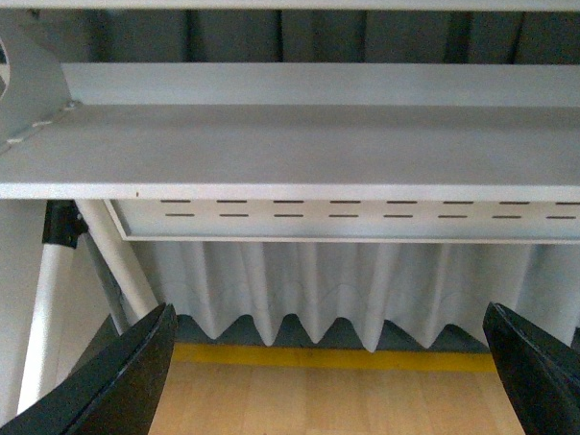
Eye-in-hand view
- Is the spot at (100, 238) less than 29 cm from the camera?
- Nope
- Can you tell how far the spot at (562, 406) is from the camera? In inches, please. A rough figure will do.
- Close to 3 in.
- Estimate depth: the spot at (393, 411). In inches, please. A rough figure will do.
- Approximately 28 in.
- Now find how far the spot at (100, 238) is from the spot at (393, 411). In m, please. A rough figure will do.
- About 0.59 m apart.
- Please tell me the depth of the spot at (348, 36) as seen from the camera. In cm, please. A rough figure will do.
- Roughly 59 cm from the viewpoint.
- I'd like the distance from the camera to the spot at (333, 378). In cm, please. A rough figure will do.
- Approximately 77 cm.
